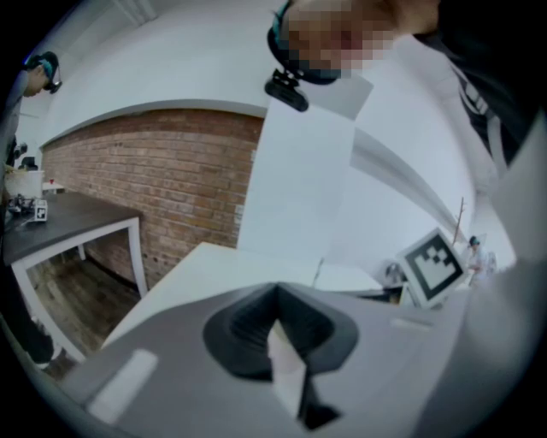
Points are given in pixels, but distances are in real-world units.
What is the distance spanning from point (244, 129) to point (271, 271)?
0.708m

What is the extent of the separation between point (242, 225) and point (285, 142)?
0.381m

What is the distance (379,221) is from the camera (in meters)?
0.797

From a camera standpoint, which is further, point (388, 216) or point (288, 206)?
point (388, 216)

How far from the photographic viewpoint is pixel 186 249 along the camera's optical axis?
0.696 metres

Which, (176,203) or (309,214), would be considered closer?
(309,214)

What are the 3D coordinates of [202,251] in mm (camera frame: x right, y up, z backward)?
(-272, -128, -435)

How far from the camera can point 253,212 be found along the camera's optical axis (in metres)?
0.511

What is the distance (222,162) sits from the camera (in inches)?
24.85

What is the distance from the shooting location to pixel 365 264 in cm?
84.9

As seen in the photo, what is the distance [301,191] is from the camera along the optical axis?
20.17 inches

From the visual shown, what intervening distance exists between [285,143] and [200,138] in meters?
0.492

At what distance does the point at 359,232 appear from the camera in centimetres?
78.7

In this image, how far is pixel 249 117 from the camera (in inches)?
23.33

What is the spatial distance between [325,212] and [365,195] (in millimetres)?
449

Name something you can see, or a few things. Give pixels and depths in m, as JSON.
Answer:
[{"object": "brick wall", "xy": [163, 180], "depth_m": 0.603}]

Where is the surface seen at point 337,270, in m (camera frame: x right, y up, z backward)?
(0.287, -0.245, -0.534)

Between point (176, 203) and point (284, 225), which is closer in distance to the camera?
point (284, 225)
